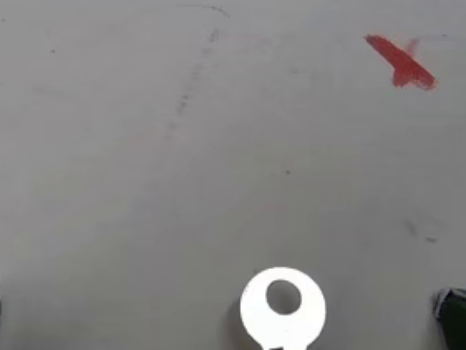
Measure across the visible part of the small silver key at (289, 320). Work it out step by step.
Real span ≈ 1.2 cm
Edges: (241, 320), (324, 320)
Apparent span = 324 - 241 = 83 px
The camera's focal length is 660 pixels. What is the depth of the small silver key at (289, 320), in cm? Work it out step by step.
Depth = focal length × real span / apparent span = 660 × 1.2 / 83 = 9.5 cm
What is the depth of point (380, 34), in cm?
12.7
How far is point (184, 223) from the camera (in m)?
0.11
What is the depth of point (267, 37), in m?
0.13
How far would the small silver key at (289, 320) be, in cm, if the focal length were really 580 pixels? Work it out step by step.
Depth = focal length × real span / apparent span = 580 × 1.2 / 83 = 8.4 cm
